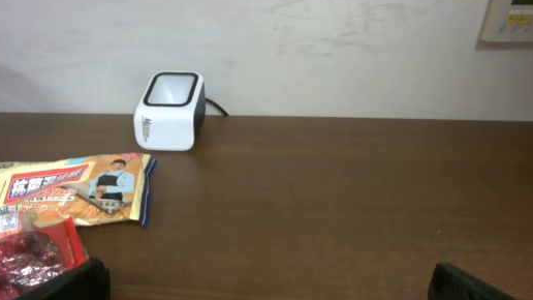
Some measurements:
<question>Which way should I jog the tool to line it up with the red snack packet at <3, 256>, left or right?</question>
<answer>Left.</answer>
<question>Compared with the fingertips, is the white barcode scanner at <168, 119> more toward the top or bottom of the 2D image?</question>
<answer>Top.</answer>
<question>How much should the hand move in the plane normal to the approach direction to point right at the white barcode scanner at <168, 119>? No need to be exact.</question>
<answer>15 centimetres left; 8 centimetres down.</answer>
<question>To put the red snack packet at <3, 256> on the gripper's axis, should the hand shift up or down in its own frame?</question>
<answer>Down.</answer>
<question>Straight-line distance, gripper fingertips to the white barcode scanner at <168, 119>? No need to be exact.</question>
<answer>43 centimetres.</answer>
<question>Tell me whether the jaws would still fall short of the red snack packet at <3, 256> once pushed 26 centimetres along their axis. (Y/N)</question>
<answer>N.</answer>
